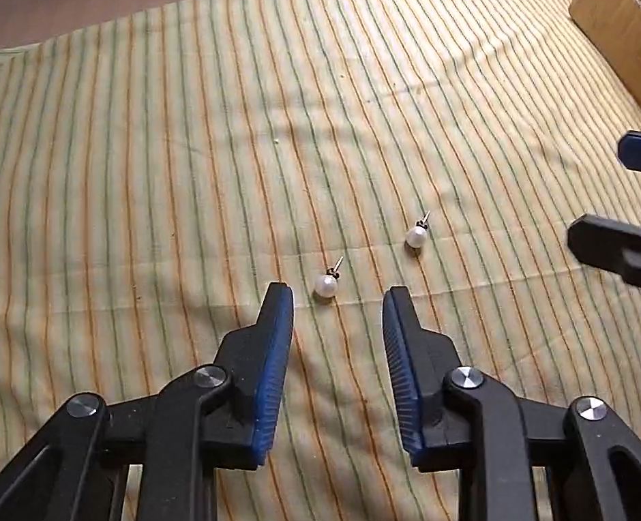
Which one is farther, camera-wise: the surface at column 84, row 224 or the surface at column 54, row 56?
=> the surface at column 54, row 56
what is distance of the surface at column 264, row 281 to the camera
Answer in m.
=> 0.154m
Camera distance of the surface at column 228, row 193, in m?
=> 0.164m
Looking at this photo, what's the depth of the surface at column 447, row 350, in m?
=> 0.090m
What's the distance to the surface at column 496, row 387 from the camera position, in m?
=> 0.076m
